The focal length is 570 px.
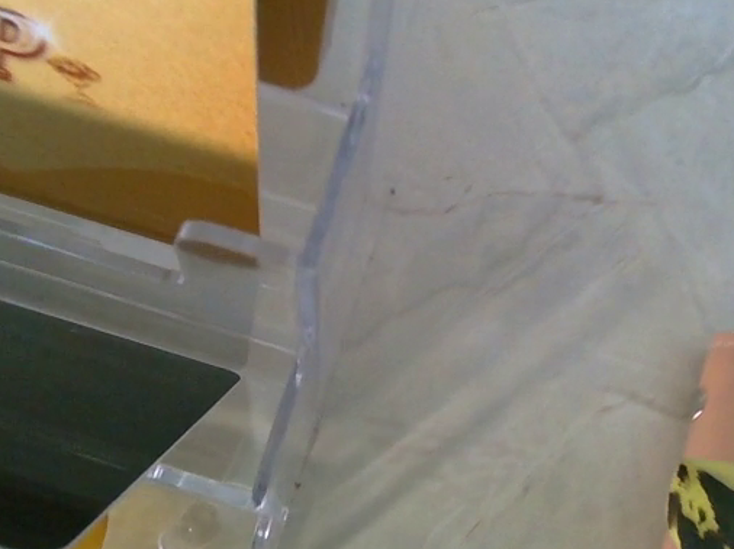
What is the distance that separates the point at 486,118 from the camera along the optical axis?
14.1 centimetres

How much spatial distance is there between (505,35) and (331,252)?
2.91 inches

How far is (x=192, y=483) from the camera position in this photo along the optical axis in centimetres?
11.7

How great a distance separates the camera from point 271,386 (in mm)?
123

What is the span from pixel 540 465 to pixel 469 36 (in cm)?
10.6

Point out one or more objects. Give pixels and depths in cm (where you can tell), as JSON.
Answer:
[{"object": "tray wall", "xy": [311, 290], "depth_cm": 12.8}, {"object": "gold card", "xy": [79, 58]}, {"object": "dark card", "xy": [35, 435]}]

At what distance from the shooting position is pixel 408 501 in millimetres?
117

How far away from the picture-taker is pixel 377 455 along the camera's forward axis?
120 mm

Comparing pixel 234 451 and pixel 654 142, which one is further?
pixel 654 142

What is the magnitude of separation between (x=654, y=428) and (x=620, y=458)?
0.011 metres

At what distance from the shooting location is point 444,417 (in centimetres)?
12.2

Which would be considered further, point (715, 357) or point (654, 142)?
point (654, 142)

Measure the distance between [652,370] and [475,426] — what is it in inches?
1.66

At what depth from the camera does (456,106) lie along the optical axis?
5.56 inches

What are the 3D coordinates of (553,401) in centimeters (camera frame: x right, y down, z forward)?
(4.1, 2.8, 12.3)

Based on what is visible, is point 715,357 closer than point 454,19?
Yes

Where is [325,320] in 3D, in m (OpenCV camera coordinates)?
(-0.009, 0.010, 0.127)

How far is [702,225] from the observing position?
135 mm
